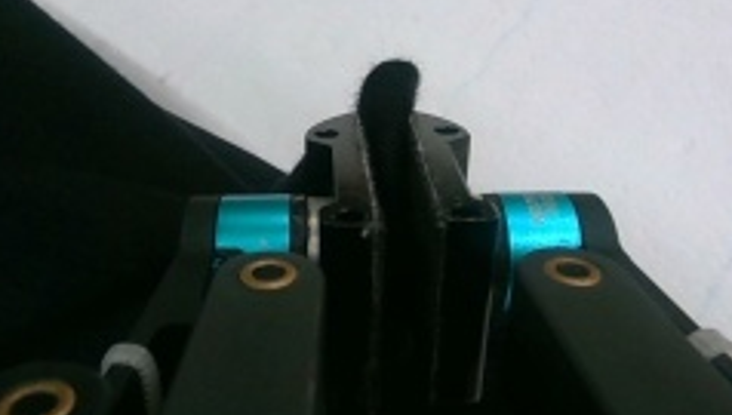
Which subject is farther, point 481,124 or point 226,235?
point 481,124

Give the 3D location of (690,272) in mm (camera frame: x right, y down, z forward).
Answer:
(69, 14, 146)

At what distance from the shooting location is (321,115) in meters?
0.179

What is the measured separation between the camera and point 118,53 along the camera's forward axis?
198 mm

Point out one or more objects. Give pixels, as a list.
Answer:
- black cloth (385, 102)

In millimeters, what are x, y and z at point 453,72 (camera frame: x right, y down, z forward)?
(23, -37, 182)

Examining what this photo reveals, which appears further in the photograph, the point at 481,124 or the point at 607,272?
the point at 481,124

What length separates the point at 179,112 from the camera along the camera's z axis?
18.3cm

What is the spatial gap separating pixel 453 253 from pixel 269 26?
0.134 meters

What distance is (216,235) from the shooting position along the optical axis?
91 millimetres

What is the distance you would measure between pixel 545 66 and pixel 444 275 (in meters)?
0.110

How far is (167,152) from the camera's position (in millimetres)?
162

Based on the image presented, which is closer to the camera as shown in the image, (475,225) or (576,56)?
(475,225)

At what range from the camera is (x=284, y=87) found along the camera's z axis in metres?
0.185

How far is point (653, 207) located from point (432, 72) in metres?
0.066

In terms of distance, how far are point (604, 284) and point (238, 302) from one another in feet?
0.133

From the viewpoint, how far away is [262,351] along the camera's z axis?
6.3 centimetres

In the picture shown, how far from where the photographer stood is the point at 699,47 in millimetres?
177
